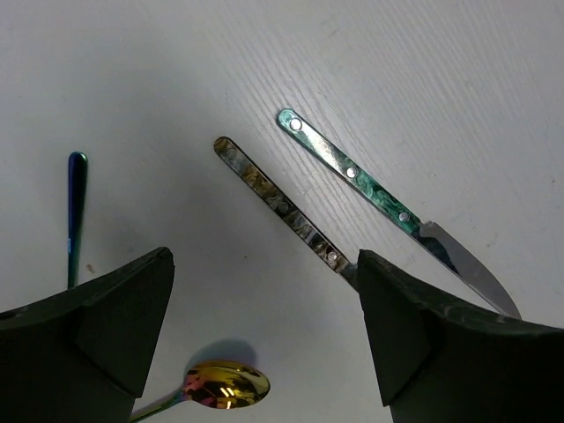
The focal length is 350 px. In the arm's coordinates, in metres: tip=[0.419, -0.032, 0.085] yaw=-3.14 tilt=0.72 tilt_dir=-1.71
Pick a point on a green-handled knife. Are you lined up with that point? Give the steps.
Green-handled knife: pixel (434, 238)
Where the gripper would land if lowered straight down: (253, 219)
Error right in the image ≈ 0.122 m
Error up in the image ≈ -0.014 m
Image right, in the arm's axes = (cos(yaw), sin(yaw)) = (cos(-3.14), sin(-3.14)) = (-1.000, -0.002)
Image up, in the arm's axes = (-sin(yaw), cos(yaw)) = (0.002, -1.000)
Move = error right * image right + error up * image up = 0.122 * (-1.000, -0.002) + (-0.014) * (0.002, -1.000) = (-0.122, 0.014) m
New position = tip + move = (0.419, -0.032) + (-0.122, 0.014) = (0.297, -0.018) m
Distance to move = sqrt((-0.122)^2 + 0.014^2) = 0.123 m
Lined up (within 0.02 m)? 0.123 >= 0.02, so no
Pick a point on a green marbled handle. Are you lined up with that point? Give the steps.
Green marbled handle: pixel (291, 121)
Where the gripper would land if lowered straight down: (253, 219)
Error right in the image ≈ 0.023 m
Error up in the image ≈ 0.061 m
Image right, in the arm's axes = (cos(yaw), sin(yaw)) = (cos(-3.14), sin(-3.14)) = (-1.000, -0.002)
Image up, in the arm's axes = (-sin(yaw), cos(yaw)) = (0.002, -1.000)
Move = error right * image right + error up * image up = 0.023 * (-1.000, -0.002) + 0.061 * (0.002, -1.000) = (-0.023, -0.061) m
New position = tip + move = (0.419, -0.032) + (-0.023, -0.061) = (0.396, -0.093) m
Distance to move = sqrt((-0.023)^2 + (-0.061)^2) = 0.065 m
Lined up (within 0.02 m)? 0.065 >= 0.02, so no
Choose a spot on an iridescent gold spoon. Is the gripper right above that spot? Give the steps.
Iridescent gold spoon: pixel (218, 383)
Where the gripper would land if lowered straight down: (253, 219)
Error right in the image ≈ -0.025 m
Error up in the image ≈ -0.103 m
Image right, in the arm's axes = (cos(yaw), sin(yaw)) = (cos(-3.14), sin(-3.14)) = (-1.000, -0.002)
Image up, in the arm's axes = (-sin(yaw), cos(yaw)) = (0.002, -1.000)
Move = error right * image right + error up * image up = -0.025 * (-1.000, -0.002) + (-0.103) * (0.002, -1.000) = (0.025, 0.103) m
New position = tip + move = (0.419, -0.032) + (0.025, 0.103) = (0.444, 0.071) m
Distance to move = sqrt(0.025^2 + 0.103^2) = 0.106 m
Lined up (within 0.02 m)? 0.106 >= 0.02, so no
